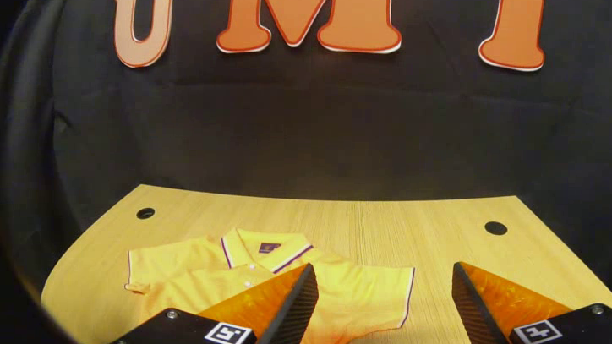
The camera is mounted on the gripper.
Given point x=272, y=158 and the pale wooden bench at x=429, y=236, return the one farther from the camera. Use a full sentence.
In this photo, of point x=272, y=158 and the pale wooden bench at x=429, y=236, the more distant one is point x=272, y=158.
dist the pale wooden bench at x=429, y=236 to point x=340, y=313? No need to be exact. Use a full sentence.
From the pale wooden bench at x=429, y=236 to point x=340, y=313 it is 25 centimetres.
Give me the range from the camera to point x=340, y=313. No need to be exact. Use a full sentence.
The depth at point x=340, y=313 is 33 centimetres.
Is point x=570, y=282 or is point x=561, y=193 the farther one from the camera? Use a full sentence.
Between point x=570, y=282 and point x=561, y=193, the greater distance from the camera belongs to point x=561, y=193.
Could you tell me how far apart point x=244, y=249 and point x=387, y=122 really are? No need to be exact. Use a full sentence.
Point x=387, y=122 lies at a distance from point x=244, y=249 of about 38 centimetres.
